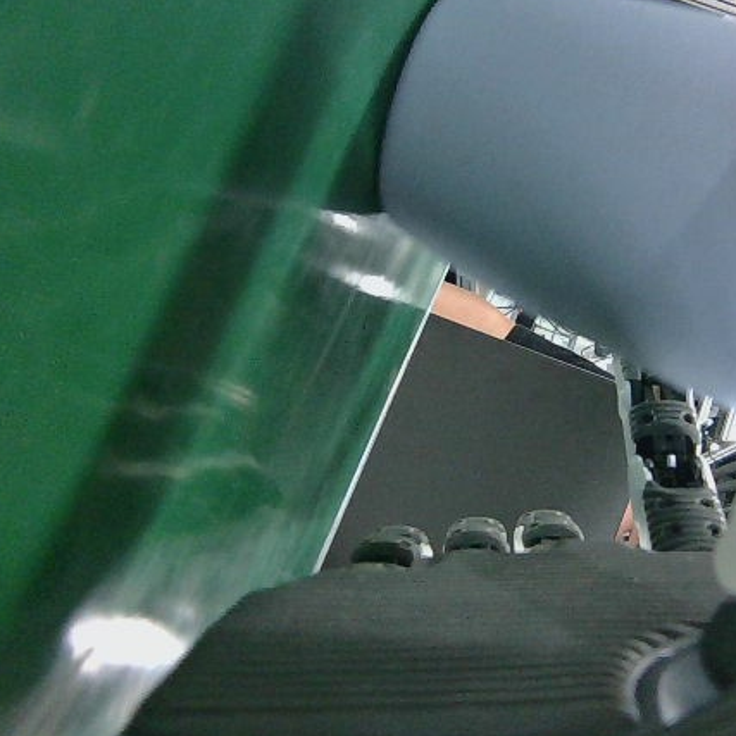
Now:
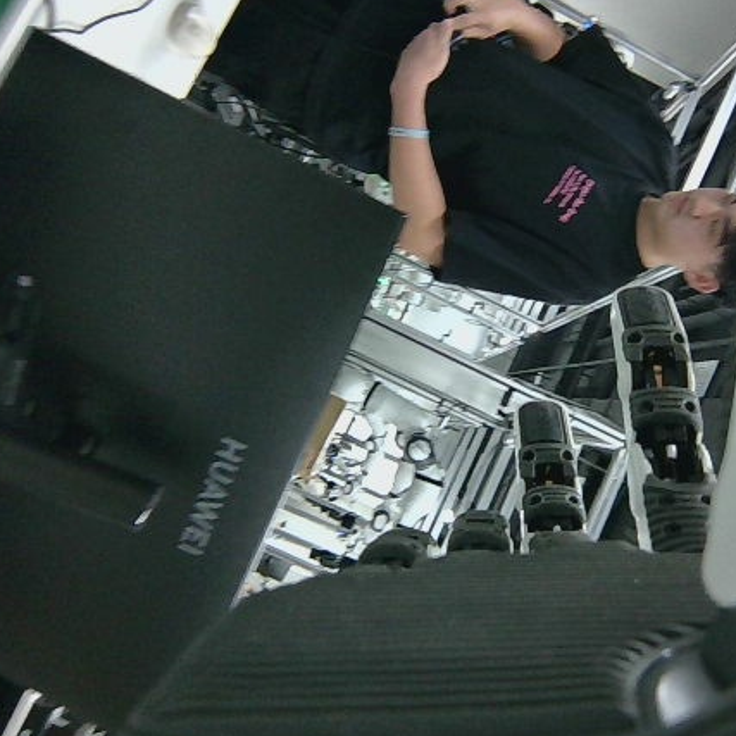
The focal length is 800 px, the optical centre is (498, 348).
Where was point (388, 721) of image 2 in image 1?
on the gripper
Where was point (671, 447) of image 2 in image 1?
on the gripper
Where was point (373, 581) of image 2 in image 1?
on the gripper
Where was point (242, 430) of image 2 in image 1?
hidden
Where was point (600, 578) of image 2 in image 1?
on the gripper
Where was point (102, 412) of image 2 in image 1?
hidden
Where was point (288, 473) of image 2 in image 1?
hidden
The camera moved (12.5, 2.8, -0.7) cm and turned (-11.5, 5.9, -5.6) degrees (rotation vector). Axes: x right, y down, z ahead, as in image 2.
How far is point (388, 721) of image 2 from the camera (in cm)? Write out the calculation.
Same point in image 1: it moves with the camera, so can't triangulate
Depth ≈ 7.2 cm
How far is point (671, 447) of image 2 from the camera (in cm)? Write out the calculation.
Same point in image 1: it moves with the camera, so can't triangulate
Depth ≈ 19.3 cm
